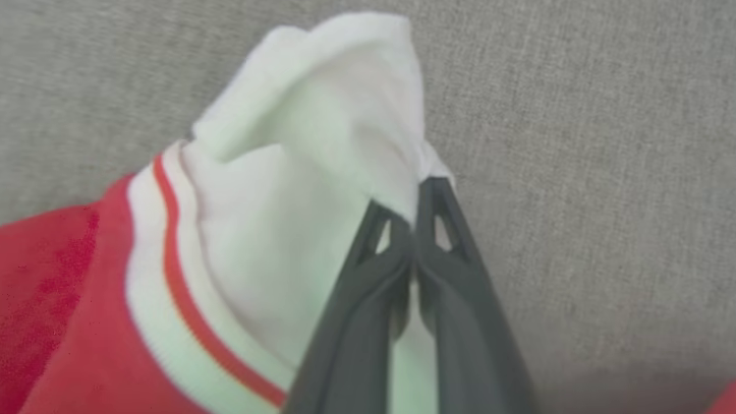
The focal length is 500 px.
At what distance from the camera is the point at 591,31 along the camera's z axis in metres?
0.149

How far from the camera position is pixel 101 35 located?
0.504 feet

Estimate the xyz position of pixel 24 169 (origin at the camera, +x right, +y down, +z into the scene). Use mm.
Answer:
(-97, -11, 154)

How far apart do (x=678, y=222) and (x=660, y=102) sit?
1.56 inches

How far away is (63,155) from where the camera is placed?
6.02 inches

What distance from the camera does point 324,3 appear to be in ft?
0.492

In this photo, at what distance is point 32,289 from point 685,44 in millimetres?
201

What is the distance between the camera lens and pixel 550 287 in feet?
0.481

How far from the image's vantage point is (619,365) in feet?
0.480

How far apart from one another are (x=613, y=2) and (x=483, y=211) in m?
0.083

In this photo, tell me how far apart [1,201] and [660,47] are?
0.678ft

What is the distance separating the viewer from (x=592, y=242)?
0.147 m

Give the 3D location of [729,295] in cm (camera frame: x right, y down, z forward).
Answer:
(11.6, 3.0, 14.9)

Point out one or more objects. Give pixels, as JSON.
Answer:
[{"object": "white sleeve", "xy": [299, 133]}]

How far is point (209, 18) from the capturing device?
0.152 metres
